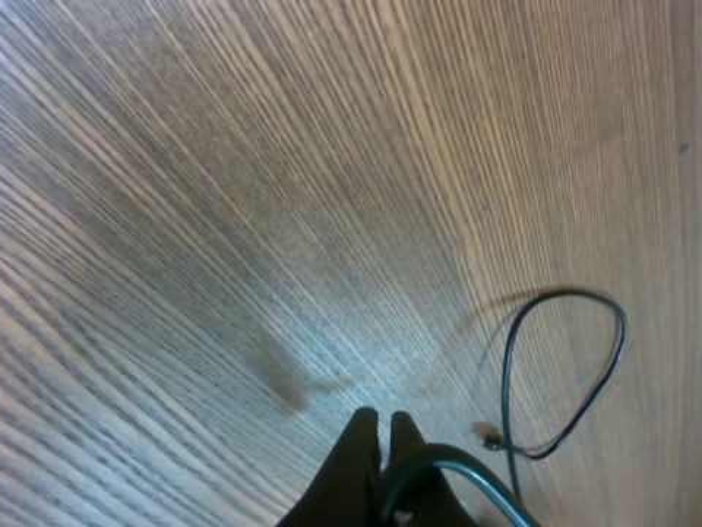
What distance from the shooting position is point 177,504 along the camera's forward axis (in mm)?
204

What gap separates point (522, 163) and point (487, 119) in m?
0.03

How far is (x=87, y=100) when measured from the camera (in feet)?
0.42

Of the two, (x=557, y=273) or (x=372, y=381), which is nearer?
(x=372, y=381)

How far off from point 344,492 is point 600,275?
24.2 centimetres

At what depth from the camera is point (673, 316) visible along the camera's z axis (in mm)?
316

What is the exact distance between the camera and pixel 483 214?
7.90 inches

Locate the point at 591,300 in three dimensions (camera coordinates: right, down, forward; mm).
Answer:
(140, 22, 264)

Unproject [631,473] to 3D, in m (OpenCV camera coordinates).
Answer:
(0.259, 0.195, 0.416)

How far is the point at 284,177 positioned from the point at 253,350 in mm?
68

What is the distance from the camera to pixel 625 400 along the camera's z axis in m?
0.34

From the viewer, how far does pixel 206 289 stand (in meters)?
0.17

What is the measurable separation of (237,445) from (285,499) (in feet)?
0.16

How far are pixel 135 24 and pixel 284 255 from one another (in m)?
0.08

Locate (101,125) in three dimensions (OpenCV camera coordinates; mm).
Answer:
(-66, -37, 132)

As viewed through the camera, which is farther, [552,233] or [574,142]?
[552,233]

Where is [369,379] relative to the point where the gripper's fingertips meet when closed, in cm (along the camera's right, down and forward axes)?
(0.2, 1.9, 12.2)

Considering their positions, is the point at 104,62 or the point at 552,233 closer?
the point at 104,62

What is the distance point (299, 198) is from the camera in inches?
6.43

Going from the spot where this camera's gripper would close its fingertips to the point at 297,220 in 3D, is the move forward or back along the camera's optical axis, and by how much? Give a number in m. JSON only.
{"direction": "forward", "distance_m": 0.072}

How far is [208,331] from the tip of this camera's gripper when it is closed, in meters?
0.10

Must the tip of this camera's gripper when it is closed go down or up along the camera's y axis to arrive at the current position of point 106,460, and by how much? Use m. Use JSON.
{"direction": "down", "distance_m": 0.038}

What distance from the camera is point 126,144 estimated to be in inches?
5.35

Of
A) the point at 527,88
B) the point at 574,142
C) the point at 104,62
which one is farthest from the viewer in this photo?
the point at 574,142

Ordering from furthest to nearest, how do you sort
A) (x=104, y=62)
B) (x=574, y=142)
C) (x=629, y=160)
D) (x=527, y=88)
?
(x=629, y=160) → (x=574, y=142) → (x=527, y=88) → (x=104, y=62)

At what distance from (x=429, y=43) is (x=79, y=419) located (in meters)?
0.17

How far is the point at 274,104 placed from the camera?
0.481ft
